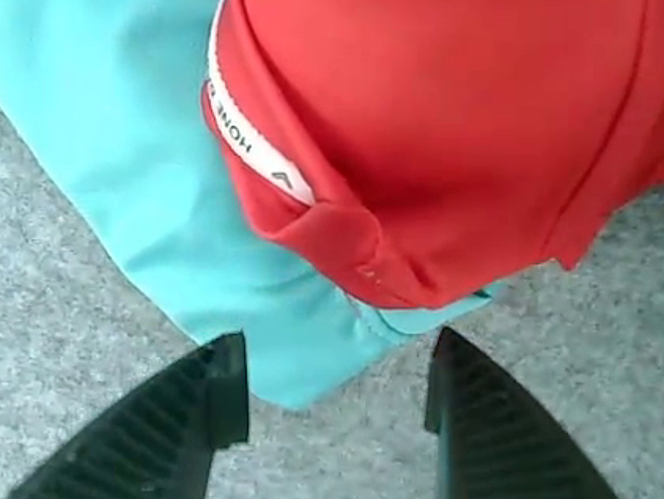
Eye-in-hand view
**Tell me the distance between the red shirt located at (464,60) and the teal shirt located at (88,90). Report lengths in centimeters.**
9 cm

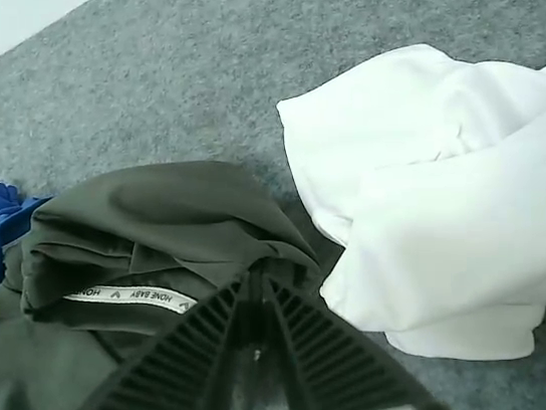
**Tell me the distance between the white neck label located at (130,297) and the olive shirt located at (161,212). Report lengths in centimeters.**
5 cm

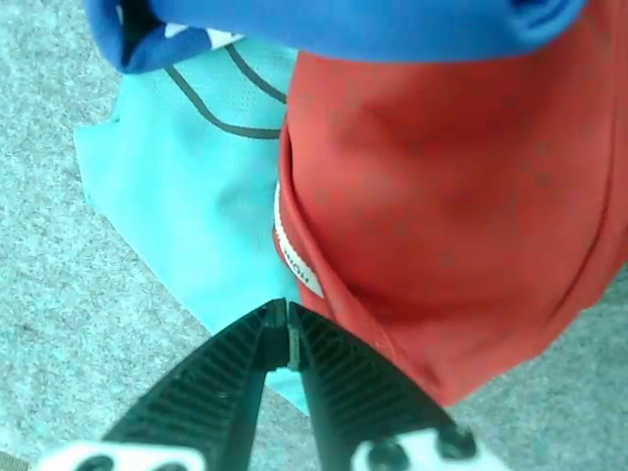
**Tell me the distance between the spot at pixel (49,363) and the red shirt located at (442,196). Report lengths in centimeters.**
21 cm

